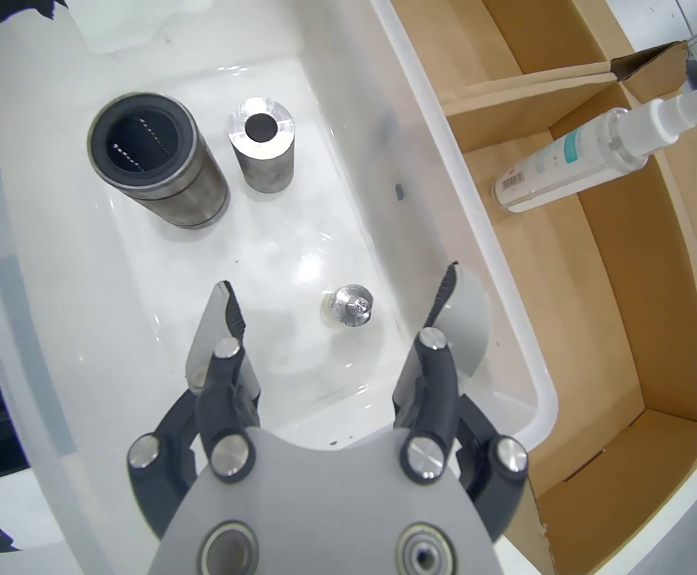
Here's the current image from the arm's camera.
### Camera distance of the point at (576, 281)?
23.2 centimeters

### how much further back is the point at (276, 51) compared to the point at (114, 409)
2.7 centimeters

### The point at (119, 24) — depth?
13.6 centimeters

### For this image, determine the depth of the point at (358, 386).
19.8 centimeters

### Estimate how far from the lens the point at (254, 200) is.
19.4 centimeters

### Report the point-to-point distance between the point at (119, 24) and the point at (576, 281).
39.9 centimeters

